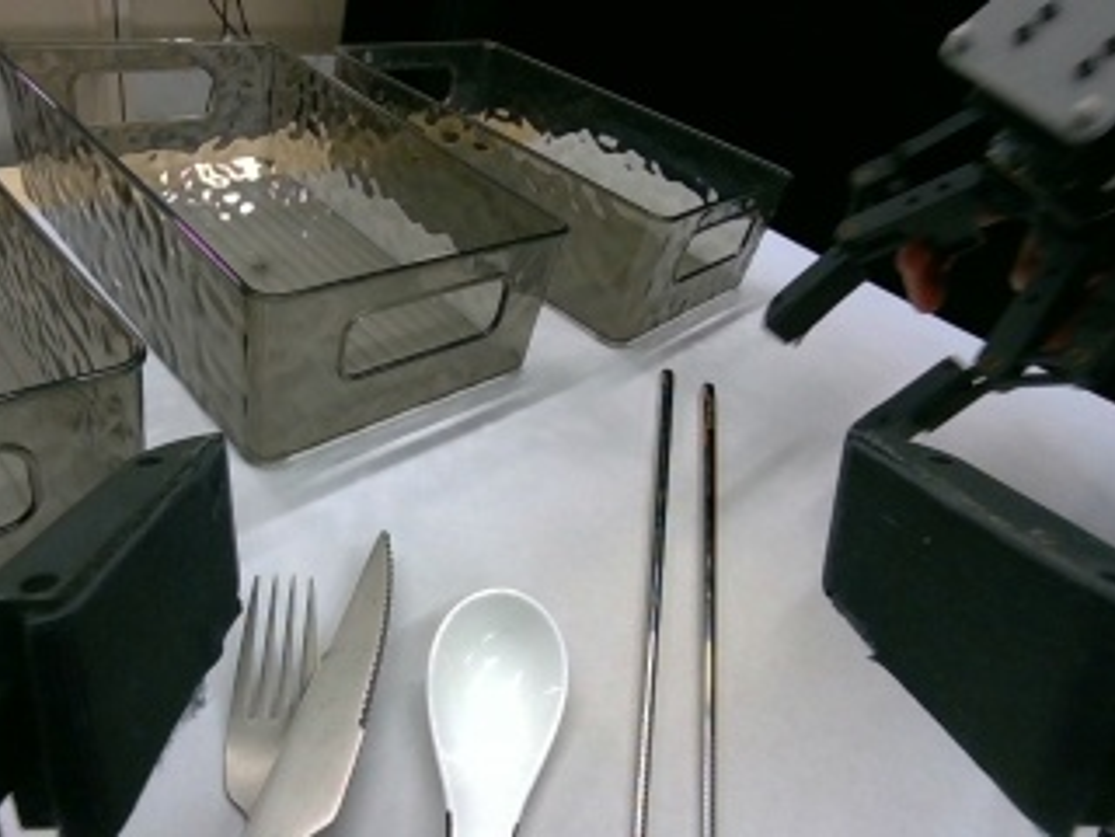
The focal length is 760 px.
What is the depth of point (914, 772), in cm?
24.4
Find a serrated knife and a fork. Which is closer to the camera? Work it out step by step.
Serrated knife: at (297, 807), depth ≈ 19.5 cm
Fork: at (270, 678), depth ≈ 22.3 cm
Compare the depths: 19.5 < 22.3
Closer to the camera: serrated knife
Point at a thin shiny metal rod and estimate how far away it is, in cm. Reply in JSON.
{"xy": [667, 374], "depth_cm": 38.9}
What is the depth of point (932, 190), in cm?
27.3
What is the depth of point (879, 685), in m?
0.270
